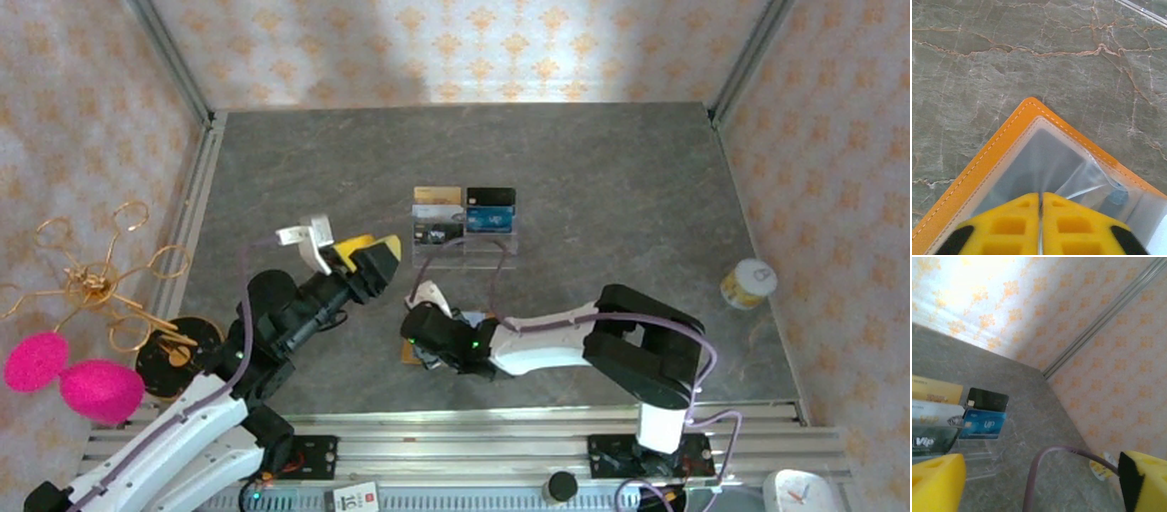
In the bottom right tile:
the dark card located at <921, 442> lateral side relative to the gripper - left
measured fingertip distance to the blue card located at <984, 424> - 298 mm
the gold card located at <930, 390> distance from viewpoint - 299 mm
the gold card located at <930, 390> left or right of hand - left
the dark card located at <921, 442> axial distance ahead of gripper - 154 mm
